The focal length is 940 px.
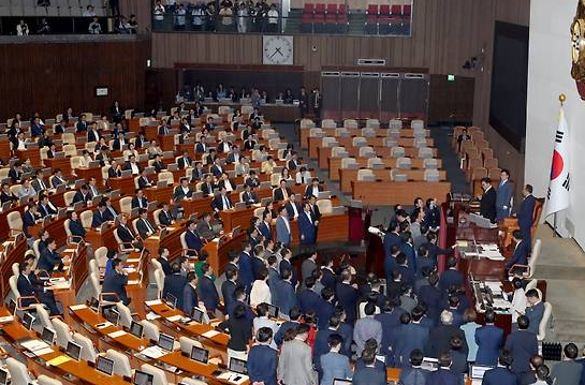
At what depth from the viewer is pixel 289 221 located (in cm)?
1993

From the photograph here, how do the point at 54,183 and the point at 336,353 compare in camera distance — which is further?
the point at 54,183

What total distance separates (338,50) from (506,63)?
10049mm

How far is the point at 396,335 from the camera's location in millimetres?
12082

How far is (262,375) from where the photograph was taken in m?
11.1

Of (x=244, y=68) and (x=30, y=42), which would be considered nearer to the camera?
(x=30, y=42)

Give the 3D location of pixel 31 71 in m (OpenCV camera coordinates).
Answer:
(-8.42, -3.92, 30.27)

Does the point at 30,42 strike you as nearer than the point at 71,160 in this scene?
No

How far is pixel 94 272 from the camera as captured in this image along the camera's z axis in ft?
50.6

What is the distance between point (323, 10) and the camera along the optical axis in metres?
35.7

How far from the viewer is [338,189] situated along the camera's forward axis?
25.9 m

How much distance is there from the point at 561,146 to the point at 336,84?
19.2 m

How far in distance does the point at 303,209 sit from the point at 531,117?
17.8 feet

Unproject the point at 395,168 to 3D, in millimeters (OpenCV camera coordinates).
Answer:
(2776, -636, 25402)

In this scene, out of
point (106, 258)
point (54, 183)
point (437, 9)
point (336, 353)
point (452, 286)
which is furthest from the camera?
point (437, 9)

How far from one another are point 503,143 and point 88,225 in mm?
12750

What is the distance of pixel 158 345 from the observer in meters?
12.5

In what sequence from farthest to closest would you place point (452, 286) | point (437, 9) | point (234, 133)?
point (437, 9) → point (234, 133) → point (452, 286)

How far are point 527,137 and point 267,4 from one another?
1781 cm

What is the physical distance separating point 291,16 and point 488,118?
9740 mm

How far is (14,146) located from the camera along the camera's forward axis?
2538cm

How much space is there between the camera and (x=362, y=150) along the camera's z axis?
89.3 ft

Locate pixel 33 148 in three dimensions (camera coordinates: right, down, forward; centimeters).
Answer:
(-700, -119, 2536)
